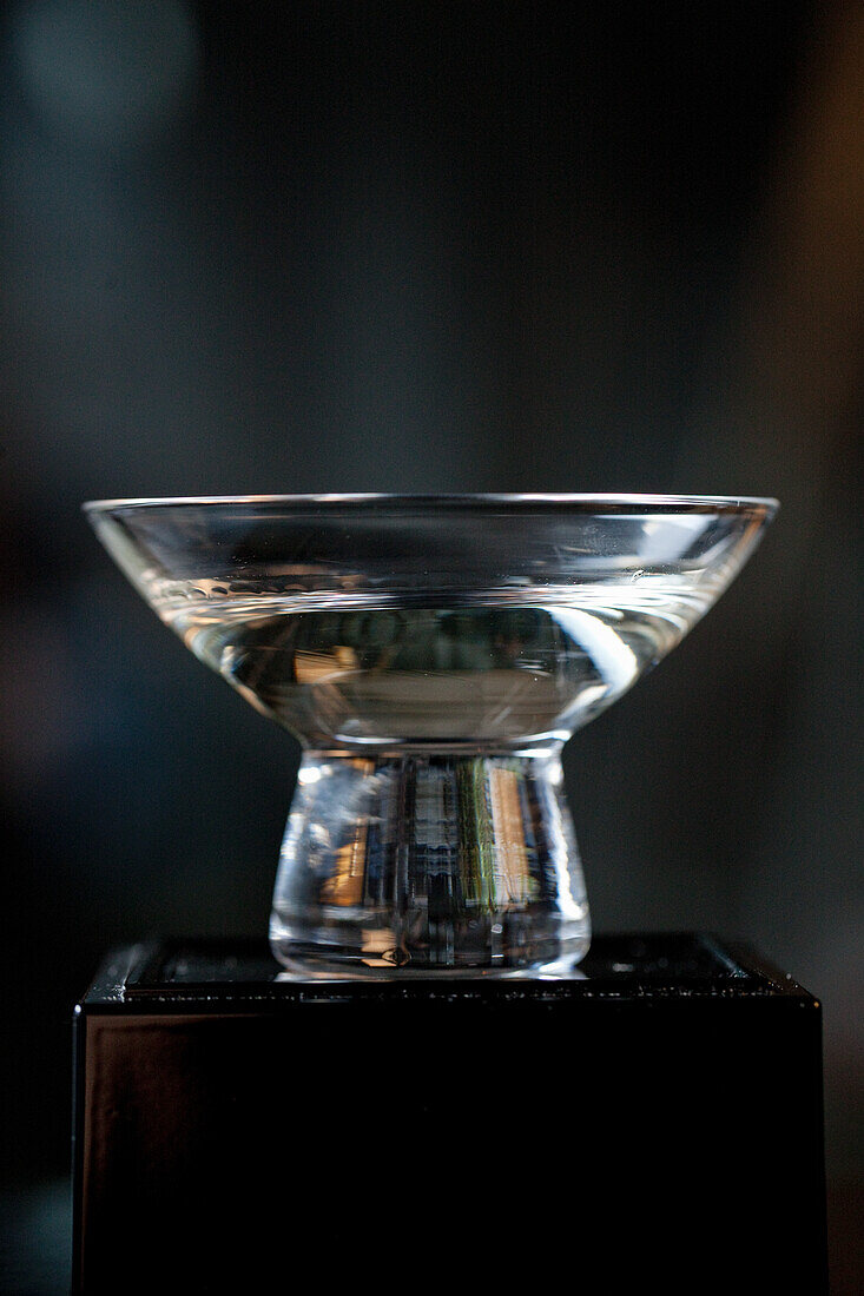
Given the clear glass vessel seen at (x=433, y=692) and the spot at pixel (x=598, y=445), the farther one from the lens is the spot at pixel (x=598, y=445).
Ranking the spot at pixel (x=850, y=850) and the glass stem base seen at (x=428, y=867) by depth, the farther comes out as the spot at pixel (x=850, y=850).
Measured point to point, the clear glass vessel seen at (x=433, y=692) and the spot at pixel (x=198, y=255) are 124 mm apart.
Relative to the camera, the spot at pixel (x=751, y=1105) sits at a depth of 278 mm.
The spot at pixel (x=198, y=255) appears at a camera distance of 371 mm.
